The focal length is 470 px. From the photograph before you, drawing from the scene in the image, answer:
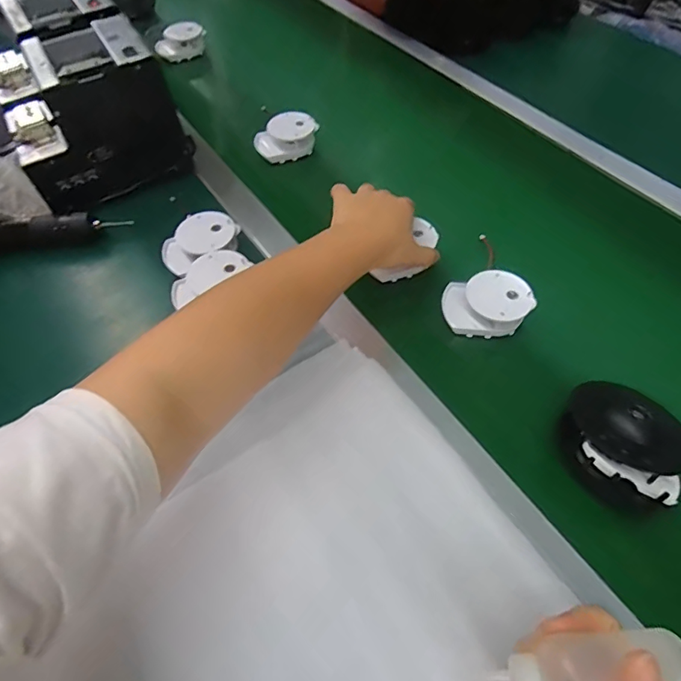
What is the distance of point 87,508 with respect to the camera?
0.710 ft

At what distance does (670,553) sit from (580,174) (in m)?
0.79

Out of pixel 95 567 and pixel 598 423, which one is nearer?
pixel 95 567

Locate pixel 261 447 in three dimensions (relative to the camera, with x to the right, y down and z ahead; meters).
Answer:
(-0.066, 0.091, 0.399)

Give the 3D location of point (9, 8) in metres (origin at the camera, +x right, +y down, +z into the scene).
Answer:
(-0.417, -0.419, 0.594)

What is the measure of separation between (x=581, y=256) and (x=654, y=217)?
0.17m

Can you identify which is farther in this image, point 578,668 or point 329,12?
point 329,12

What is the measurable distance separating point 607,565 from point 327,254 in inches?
36.46

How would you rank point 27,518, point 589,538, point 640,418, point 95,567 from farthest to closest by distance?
point 589,538
point 640,418
point 95,567
point 27,518

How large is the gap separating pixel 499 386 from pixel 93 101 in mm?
1051

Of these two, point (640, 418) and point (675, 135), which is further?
point (675, 135)

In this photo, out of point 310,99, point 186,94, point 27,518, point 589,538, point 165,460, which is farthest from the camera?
point 310,99

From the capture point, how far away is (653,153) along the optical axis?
1223mm

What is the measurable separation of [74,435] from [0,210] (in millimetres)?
470

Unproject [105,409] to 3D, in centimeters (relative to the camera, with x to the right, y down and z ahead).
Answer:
(-11.8, 3.5, 23.7)

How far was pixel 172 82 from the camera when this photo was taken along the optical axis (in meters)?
0.83

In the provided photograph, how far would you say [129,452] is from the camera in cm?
23.7

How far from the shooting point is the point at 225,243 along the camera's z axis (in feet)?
1.66

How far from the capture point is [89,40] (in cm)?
55.2

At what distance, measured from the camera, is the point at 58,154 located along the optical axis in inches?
20.85

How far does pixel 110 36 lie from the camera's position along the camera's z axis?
0.53m

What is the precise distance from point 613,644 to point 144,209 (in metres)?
0.62

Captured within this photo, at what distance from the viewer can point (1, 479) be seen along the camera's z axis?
196 millimetres
